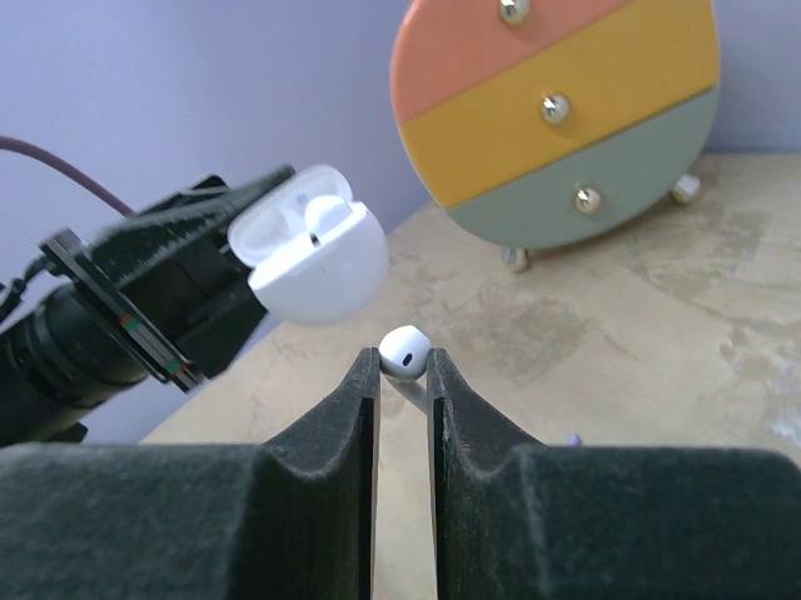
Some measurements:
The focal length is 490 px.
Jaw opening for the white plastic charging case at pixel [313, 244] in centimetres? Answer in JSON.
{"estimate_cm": 4.8}
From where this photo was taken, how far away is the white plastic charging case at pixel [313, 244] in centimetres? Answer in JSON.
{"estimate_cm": 16.4}
